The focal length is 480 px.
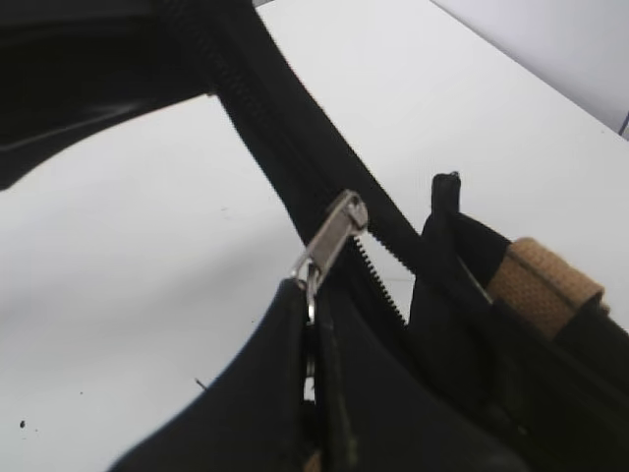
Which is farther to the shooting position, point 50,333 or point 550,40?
point 550,40

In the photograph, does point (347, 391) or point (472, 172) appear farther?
point (472, 172)

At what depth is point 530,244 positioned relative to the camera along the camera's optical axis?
0.513 feet

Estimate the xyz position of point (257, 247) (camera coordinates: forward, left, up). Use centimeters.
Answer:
(37.0, 4.5, -2.2)

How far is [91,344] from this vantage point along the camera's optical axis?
34.4cm

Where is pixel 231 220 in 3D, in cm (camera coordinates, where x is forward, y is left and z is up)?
(38.8, 6.9, -0.2)

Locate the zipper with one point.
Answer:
(263,117)

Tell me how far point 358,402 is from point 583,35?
445 mm

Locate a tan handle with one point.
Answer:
[545, 285]

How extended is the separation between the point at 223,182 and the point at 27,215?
0.175 metres

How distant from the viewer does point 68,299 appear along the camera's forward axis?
368 mm

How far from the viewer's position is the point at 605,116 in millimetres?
418

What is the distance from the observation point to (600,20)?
1.282 ft

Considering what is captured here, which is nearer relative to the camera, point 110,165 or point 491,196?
point 491,196

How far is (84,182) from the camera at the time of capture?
1.427 feet

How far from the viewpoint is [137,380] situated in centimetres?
32.4

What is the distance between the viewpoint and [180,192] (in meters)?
0.413

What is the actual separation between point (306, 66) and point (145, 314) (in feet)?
0.943

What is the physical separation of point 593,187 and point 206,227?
0.972 feet
